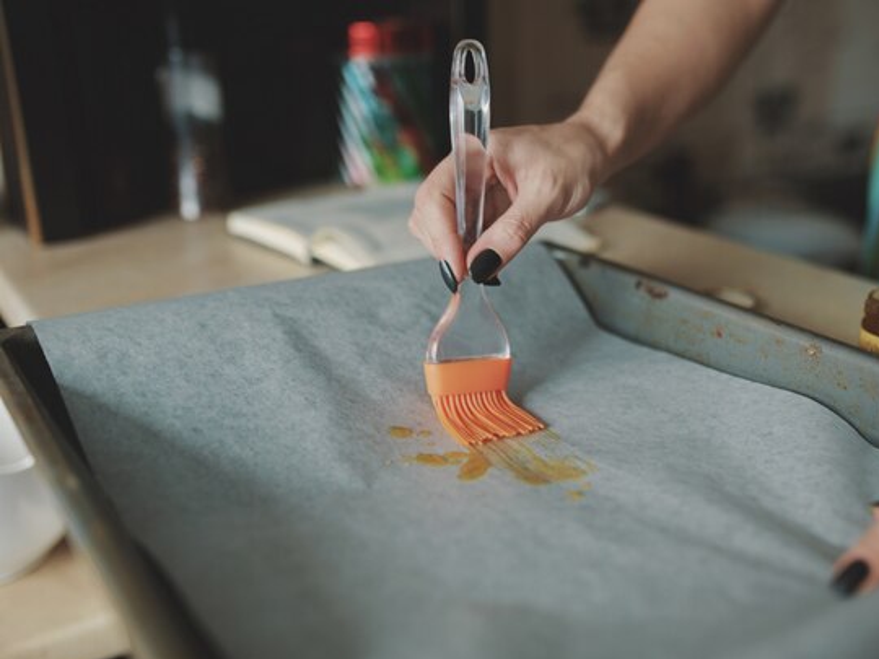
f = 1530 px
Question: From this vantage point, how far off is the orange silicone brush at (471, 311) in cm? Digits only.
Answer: 81.7

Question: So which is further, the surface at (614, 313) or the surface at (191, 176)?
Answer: surface at (191, 176)

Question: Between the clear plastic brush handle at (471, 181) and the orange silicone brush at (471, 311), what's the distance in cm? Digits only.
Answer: 7.1

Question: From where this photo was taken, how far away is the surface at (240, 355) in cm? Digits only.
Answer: 78.8

